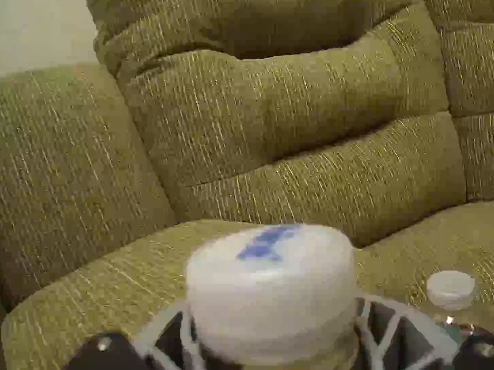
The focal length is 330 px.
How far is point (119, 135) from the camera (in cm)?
54.9
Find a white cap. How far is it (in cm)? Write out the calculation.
Pixel: (449, 289)
Edges: (426, 290), (475, 290)
Apparent size = 475 − 426 = 49 px
Real size ≈ 2.6 cm
Depth = focal length × real size / apparent size = 330 × 2.6 / 49 = 17.5 cm
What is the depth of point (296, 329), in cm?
8.1
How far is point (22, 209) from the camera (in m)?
0.425
